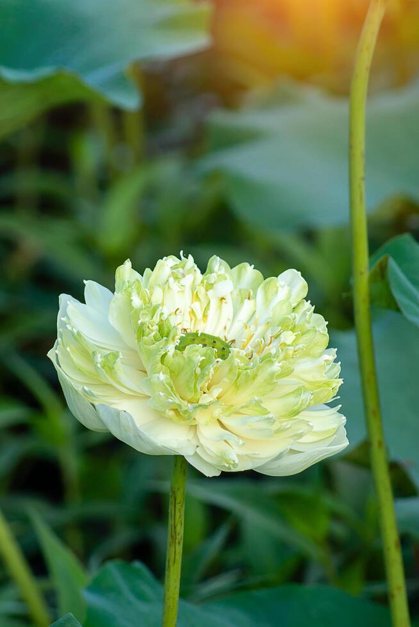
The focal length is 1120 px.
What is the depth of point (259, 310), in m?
0.633
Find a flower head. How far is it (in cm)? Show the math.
Location: (202, 366)
Edge pixels: (59, 327), (338, 407)
Size in the image = √((338 − 59)² + (407 − 327)²) = 290 px
True size ≈ 15.4 cm
Distance = focal length × true size ÷ size in the image = 1120 × 15.4 ÷ 290 = 59.5 cm
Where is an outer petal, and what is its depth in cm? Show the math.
Location: (137, 434)
Edge pixels: (96, 409), (191, 454)
Size in the image = √((191 − 96)² + (454 − 409)²) = 105 px
True size ≈ 5.2 cm
Distance = focal length × true size ÷ size in the image = 1120 × 5.2 ÷ 105 = 55.5 cm
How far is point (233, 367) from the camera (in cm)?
57.6
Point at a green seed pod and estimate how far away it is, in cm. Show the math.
Location: (205, 341)
Edge pixels: (180, 338), (229, 349)
Size in the image = √((229 − 180)² + (349 − 338)²) = 50 px
True size ≈ 2.7 cm
Distance = focal length × true size ÷ size in the image = 1120 × 2.7 ÷ 50 = 60.5 cm
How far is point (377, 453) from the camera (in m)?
0.704
